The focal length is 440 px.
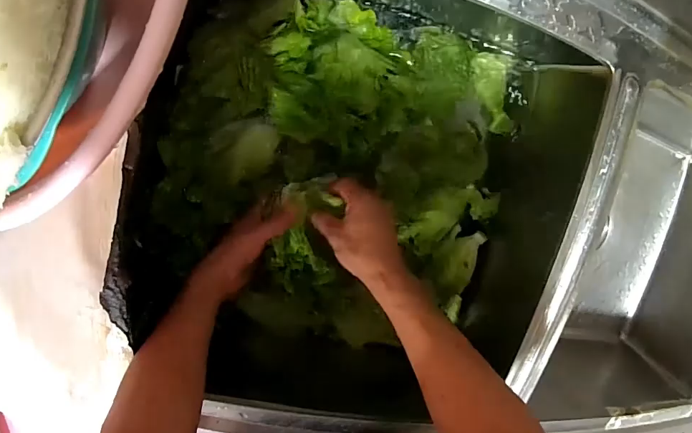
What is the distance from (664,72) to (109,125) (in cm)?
52.7

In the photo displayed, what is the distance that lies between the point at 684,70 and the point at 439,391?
1.500 ft

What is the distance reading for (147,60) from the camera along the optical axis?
8.33 inches

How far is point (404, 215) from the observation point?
0.585 metres

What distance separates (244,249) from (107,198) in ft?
0.577

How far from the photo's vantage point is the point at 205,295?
447mm

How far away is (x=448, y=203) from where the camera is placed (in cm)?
58.5

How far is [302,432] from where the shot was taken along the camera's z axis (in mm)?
457

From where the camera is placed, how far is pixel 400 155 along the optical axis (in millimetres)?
578

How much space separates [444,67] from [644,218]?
586 millimetres

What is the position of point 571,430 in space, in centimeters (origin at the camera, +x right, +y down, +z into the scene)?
(32.6, 31.8, 53.1)

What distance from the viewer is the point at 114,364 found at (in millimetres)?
401

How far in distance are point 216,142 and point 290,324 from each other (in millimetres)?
260

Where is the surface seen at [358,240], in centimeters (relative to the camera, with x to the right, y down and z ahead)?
(1.3, 2.6, 47.1)

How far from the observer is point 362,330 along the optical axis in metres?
0.615

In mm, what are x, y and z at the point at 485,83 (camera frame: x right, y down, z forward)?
(187, -183, 560)

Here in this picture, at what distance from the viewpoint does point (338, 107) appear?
52.2 cm
